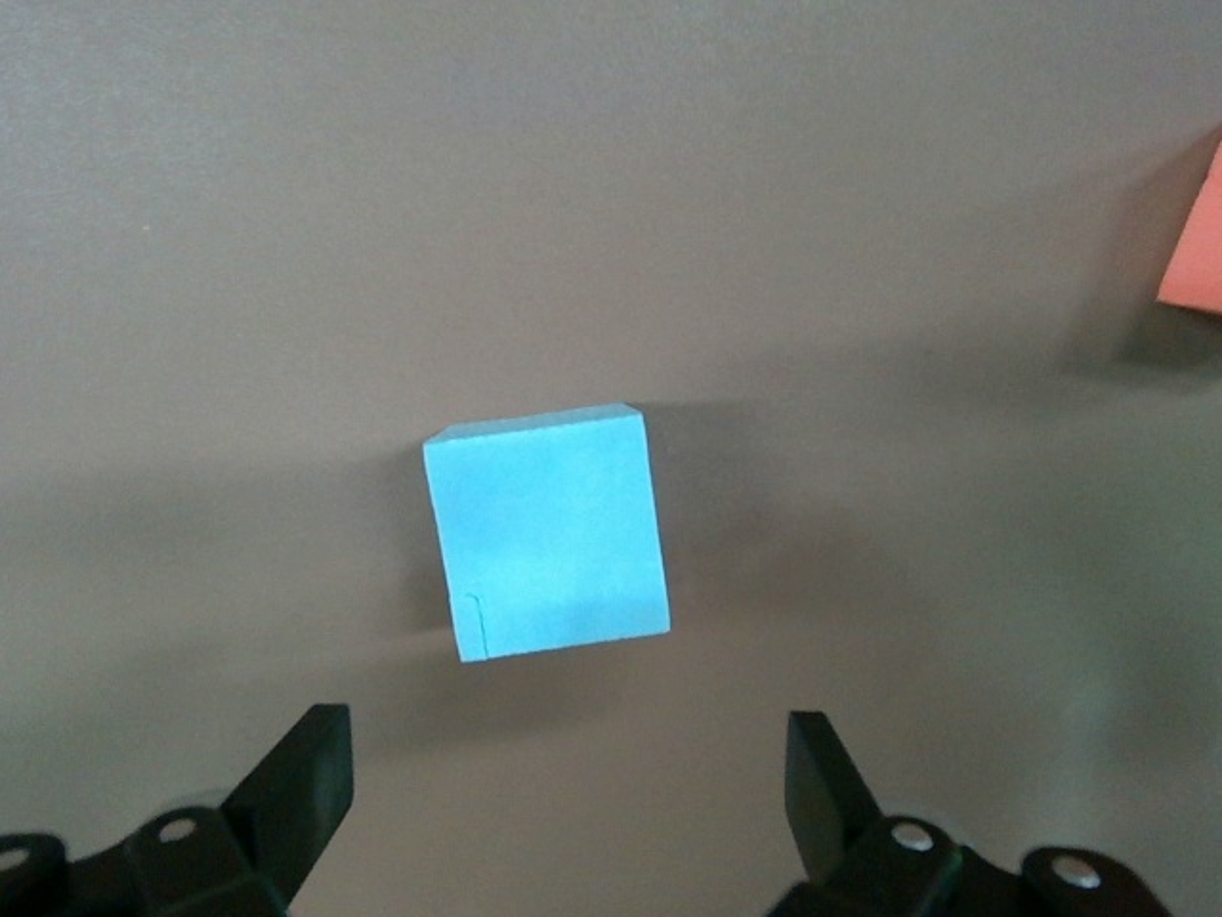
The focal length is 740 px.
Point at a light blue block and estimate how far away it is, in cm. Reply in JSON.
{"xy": [545, 514], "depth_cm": 19.2}
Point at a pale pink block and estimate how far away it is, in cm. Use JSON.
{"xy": [1194, 272], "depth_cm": 25.2}
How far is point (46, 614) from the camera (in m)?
0.25
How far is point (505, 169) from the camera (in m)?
0.22
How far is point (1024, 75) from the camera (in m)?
0.23
